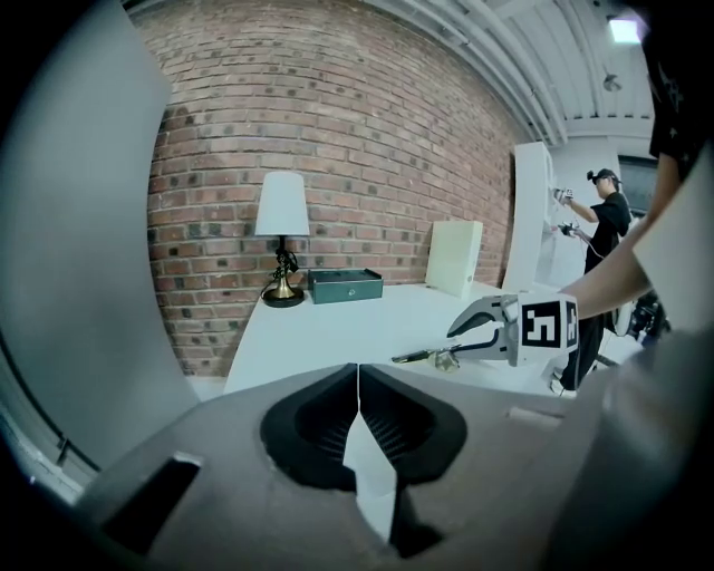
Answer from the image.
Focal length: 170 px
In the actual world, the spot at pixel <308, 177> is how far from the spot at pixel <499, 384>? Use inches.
approx. 30.0 in
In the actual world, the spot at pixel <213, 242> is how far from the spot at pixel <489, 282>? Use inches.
approx. 69.0 in
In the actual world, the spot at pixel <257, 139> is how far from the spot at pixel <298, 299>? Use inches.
approx. 22.3 in
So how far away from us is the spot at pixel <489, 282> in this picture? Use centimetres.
approx. 119.8 cm
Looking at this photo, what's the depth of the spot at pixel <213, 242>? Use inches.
approx. 18.2 in
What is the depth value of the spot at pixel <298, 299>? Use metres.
approx. 0.506 m
